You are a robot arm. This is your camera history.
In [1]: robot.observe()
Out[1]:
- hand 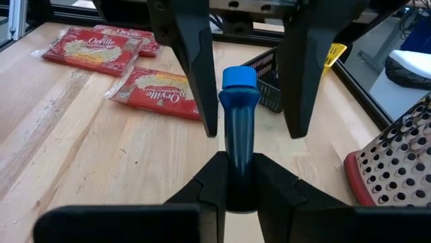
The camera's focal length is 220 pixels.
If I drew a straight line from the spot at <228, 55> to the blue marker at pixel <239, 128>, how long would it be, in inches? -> 18.0 inches
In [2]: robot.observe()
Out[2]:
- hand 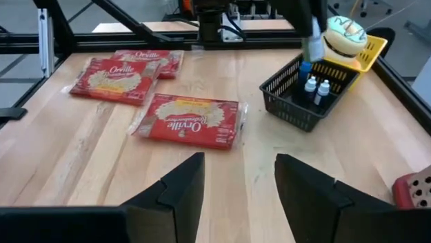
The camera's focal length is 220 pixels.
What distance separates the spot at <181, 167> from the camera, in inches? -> 3.4 inches
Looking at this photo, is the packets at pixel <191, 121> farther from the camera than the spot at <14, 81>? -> no
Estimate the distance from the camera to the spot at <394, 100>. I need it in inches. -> 16.2 inches
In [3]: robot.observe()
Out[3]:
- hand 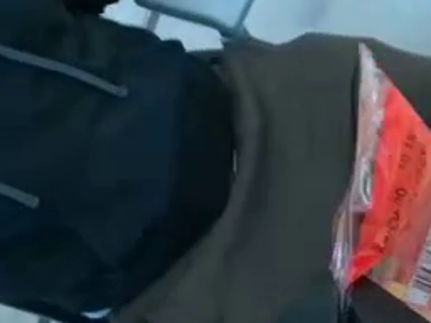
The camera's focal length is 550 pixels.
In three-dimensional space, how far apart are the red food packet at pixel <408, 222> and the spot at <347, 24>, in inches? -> 63.0 inches
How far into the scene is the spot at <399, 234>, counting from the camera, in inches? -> 4.3 inches
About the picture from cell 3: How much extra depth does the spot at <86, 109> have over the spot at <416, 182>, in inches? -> 17.3 inches
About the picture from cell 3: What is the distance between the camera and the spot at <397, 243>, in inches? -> 4.3 inches
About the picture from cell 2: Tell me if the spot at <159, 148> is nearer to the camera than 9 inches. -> no
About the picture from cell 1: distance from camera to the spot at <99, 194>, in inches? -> 9.4 inches
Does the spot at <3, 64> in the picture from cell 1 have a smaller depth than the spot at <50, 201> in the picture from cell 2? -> no
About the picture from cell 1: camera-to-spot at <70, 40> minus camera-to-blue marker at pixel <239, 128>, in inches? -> 13.4 inches
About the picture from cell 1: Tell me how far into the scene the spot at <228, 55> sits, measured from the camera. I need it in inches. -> 20.5 inches
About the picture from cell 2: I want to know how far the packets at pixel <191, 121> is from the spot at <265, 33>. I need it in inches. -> 14.0 inches
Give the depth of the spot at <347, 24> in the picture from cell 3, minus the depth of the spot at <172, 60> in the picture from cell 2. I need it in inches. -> 43.4 inches
